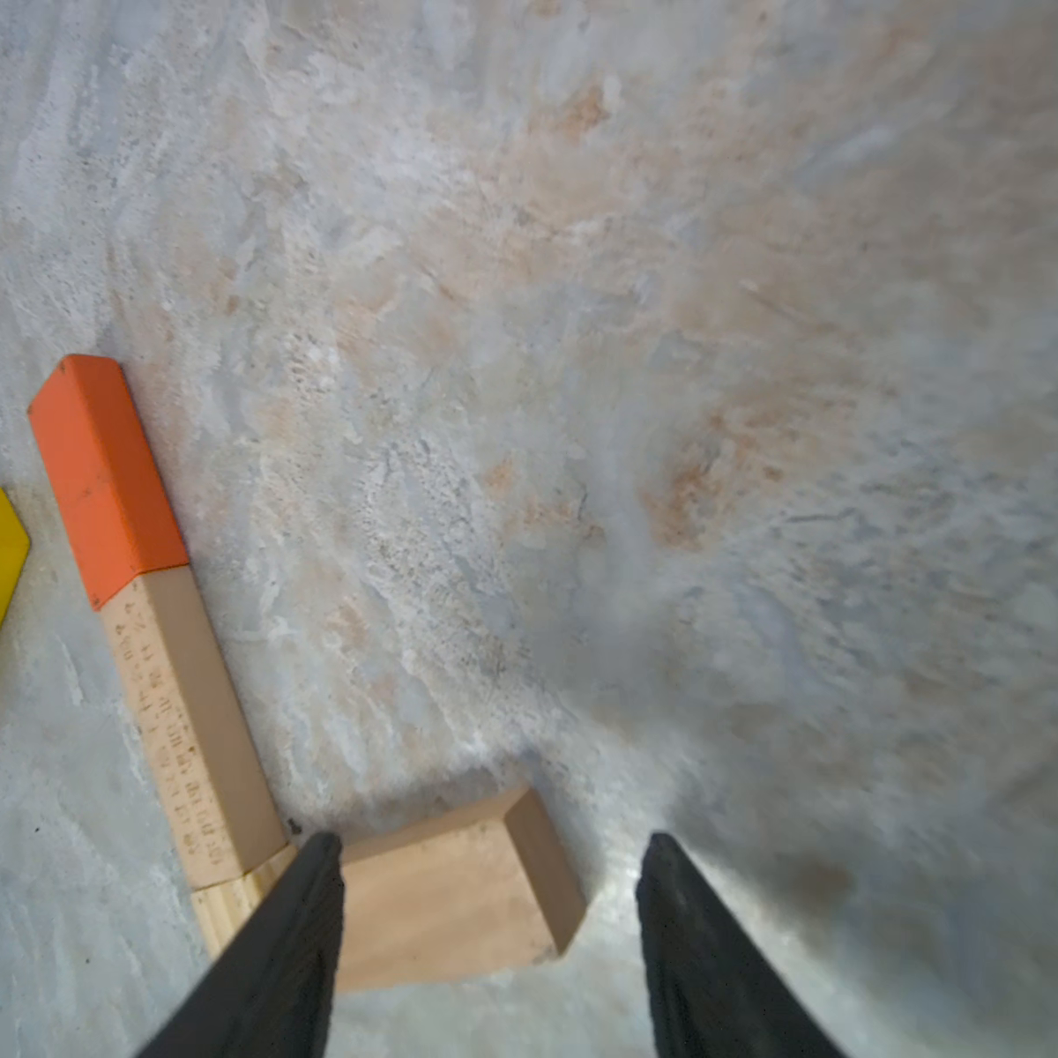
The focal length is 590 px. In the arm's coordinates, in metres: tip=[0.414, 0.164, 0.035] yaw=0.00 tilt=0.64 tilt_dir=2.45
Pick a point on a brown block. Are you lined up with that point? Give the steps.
Brown block: pixel (448, 897)
Going straight down, the gripper lands at: (542, 818)
Error right in the image ≈ -0.018 m
Error up in the image ≈ -0.017 m
Image right, in the arm's axes = (cos(yaw), sin(yaw)) = (cos(0.00), sin(0.00)) = (1.000, 0.000)
Image up, in the arm's axes = (-sin(yaw), cos(yaw)) = (0.000, 1.000)
Move = error right · image right + error up · image up = -0.018 · (1.000, 0.000) + (-0.017) · (0.000, 1.000) = (-0.018, -0.017) m
New position = tip + move = (0.414, 0.164) + (-0.018, -0.017) = (0.396, 0.147) m
Distance to move = √((-0.018)² + (-0.017)²) = 0.025 m
Lined up (within 0.02 m)? 0.025 ≥ 0.02, so no
